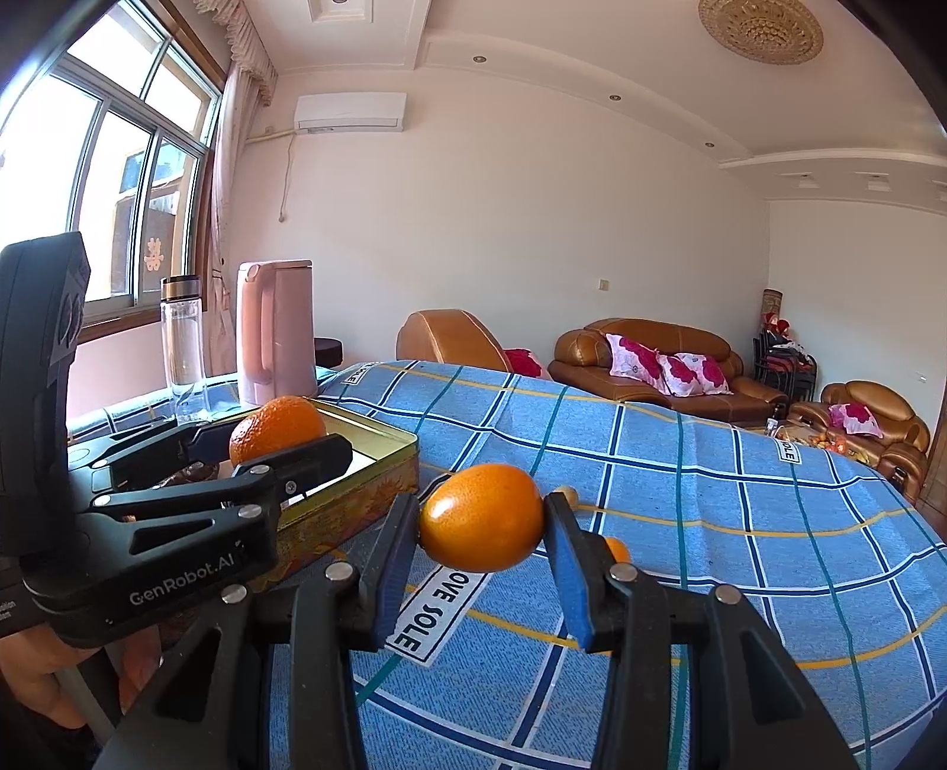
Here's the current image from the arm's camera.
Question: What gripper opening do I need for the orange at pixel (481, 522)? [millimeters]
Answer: about 37 millimetres

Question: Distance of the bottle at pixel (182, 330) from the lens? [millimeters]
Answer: about 360 millimetres

